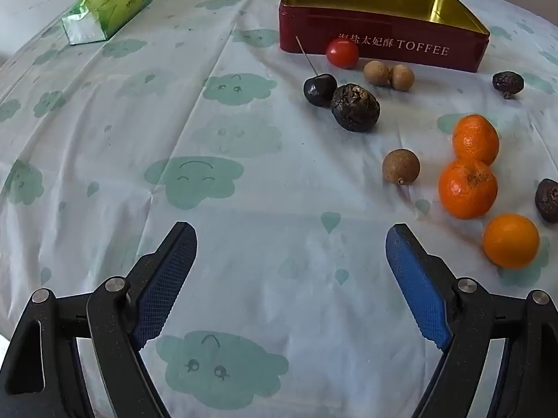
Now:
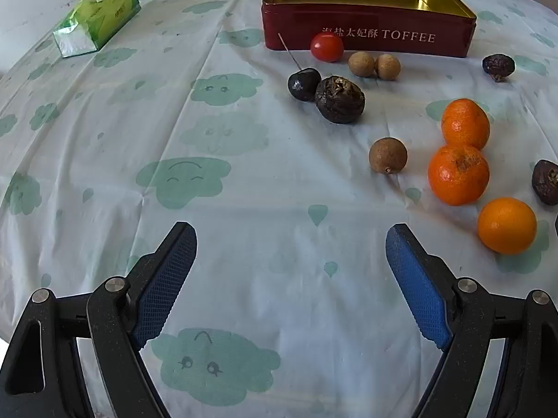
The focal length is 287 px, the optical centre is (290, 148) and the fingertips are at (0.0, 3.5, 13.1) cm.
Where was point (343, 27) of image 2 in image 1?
[359, 34]
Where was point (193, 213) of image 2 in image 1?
[202, 214]
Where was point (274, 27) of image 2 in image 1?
[289, 29]
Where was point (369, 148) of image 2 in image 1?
[383, 158]
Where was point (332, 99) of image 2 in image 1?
[348, 107]
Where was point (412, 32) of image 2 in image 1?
[426, 44]
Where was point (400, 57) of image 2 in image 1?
[414, 69]
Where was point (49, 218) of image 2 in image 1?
[51, 210]
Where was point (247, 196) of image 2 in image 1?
[259, 200]
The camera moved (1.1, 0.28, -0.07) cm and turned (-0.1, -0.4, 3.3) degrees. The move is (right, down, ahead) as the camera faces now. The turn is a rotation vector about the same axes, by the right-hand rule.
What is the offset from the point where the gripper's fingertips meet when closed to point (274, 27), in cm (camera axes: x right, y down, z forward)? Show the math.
Same point in image 1: (289, 29)
Lens distortion: too large to triangulate
Depth by eye: about 26.2 cm
Right of the camera: about -1.6 cm
Down from the camera: about -11.8 cm
Offset = (right, down, depth) - fingertips = (-1.6, -11.8, 26.2) - (0.0, 3.5, 13.1) = (-1.6, -15.3, 13.1) cm
Between the fingers? no
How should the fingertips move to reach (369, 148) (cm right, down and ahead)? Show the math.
Same point in image 1: (383, 158)
Lens distortion: small
With the camera's turn undone = (383, 158) rotated by (0.1, 0.4, -3.3) degrees = (386, 152)
Shift in x = 386 - 369 = 17 px
Pixels from centre = 386 - 290 = 96 px
Depth = (focal length * move right - pixels from centre * move ahead) / shift = (287 * 1.1 - 96 * (-0.07)) / 17 = (315.7 - (-6.72)) / 17 = 322.42 / 17 = 19.0 cm
Right of the camera: about 5.4 cm
Down from the camera: about 0.0 cm
Offset = (right, down, depth) - fingertips = (5.4, 0.0, 19.0) - (0.0, 3.5, 13.1) = (5.4, -3.5, 5.9) cm
Between the fingers? no
